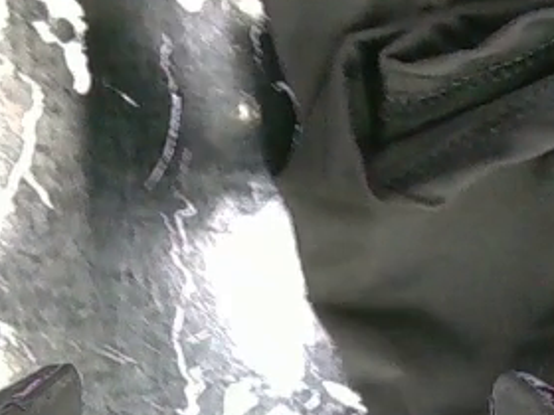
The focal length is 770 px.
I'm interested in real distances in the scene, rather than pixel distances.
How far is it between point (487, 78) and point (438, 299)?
0.067 m

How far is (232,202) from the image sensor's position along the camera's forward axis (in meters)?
0.216

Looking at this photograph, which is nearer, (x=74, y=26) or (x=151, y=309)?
(x=74, y=26)

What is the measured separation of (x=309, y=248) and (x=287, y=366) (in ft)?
0.128

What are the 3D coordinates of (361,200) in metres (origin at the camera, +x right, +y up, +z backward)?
(0.023, 0.002, -0.215)

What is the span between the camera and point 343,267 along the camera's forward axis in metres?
0.226

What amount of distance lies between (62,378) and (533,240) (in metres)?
0.149

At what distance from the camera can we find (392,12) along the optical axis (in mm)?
208

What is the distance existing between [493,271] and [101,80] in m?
0.126

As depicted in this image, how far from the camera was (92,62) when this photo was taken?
0.654 ft

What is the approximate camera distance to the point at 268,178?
8.49 inches

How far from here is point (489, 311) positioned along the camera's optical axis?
23.6 centimetres

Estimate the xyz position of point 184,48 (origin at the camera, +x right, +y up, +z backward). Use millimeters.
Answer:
(-23, 40, -202)

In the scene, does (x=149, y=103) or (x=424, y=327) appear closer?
(x=149, y=103)

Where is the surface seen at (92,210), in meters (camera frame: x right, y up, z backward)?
(-0.050, -0.001, -0.210)

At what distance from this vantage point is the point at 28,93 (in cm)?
19.9

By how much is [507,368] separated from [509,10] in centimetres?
10.9

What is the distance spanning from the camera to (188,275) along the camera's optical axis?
0.220 metres

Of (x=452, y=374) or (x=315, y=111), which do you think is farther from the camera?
(x=452, y=374)

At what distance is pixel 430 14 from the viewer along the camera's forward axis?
0.682 feet

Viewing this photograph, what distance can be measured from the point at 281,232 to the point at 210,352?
43 mm
